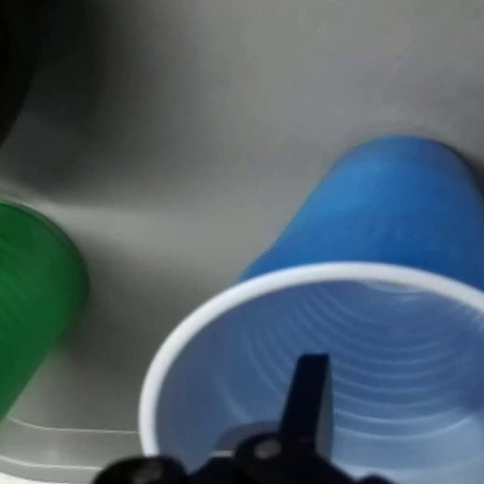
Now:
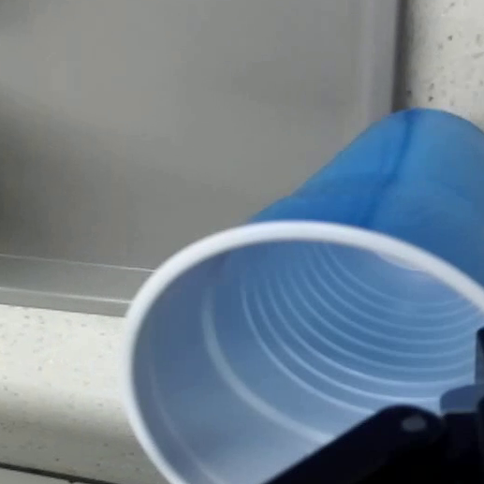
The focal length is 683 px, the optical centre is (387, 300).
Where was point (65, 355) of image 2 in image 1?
out of view
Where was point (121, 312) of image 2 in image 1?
out of view
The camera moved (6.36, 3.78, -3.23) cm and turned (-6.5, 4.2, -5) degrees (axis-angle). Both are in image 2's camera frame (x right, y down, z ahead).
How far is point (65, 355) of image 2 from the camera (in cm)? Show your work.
Same point in image 1: out of view, so can't triangulate
Estimated depth ~ 38.7 cm
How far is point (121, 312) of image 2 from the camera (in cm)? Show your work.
Same point in image 1: out of view, so can't triangulate
Estimated depth ~ 34.2 cm
